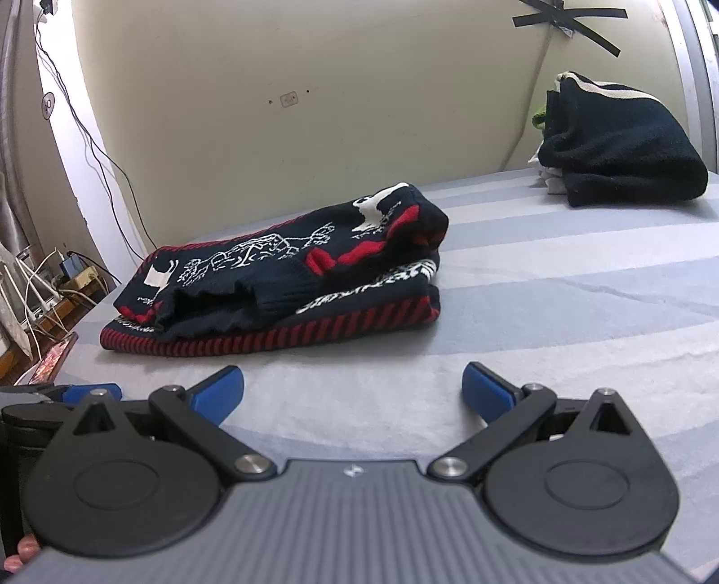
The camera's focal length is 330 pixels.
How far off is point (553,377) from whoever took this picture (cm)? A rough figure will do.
12 cm
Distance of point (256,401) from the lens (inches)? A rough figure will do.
7 in
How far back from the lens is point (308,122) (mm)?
507 mm
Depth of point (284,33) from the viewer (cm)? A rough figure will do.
43 cm
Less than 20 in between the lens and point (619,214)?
yes
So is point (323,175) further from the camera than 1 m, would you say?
no
